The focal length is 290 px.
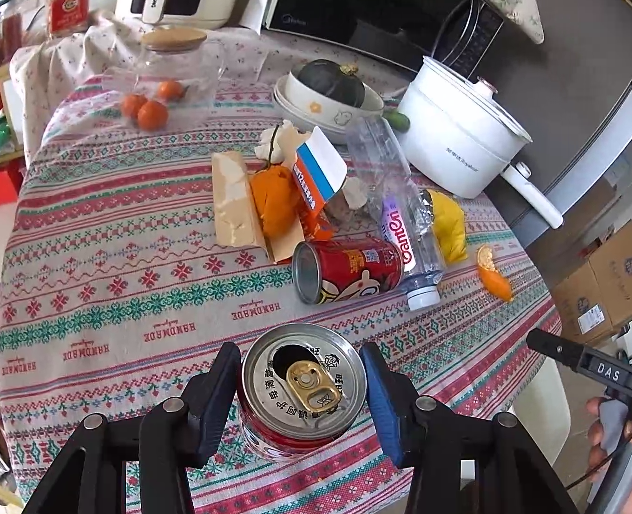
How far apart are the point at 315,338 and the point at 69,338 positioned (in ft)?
0.63

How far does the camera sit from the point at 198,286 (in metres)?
0.21

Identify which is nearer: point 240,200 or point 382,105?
point 240,200

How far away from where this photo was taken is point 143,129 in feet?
0.96

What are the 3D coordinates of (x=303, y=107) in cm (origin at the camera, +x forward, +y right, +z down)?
(35.2, -1.5, -20.4)

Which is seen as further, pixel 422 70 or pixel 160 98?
pixel 422 70

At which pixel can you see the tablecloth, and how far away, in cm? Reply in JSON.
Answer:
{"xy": [124, 251], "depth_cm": 20.5}

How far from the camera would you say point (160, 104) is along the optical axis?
11.57 inches

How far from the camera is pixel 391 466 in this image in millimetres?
179

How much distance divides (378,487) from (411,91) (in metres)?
0.53

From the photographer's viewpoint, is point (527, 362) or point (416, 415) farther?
point (527, 362)

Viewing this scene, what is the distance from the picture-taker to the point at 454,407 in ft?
0.75

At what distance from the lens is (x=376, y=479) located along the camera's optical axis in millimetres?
169

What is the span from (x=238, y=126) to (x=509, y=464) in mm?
423

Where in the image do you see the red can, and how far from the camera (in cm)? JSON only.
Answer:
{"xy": [303, 395], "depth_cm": 8.5}

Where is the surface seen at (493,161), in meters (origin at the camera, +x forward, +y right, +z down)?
(0.377, 0.286, -0.157)

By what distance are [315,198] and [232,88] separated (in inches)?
13.55

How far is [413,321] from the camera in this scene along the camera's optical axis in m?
0.27

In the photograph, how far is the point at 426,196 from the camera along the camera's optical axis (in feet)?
1.01
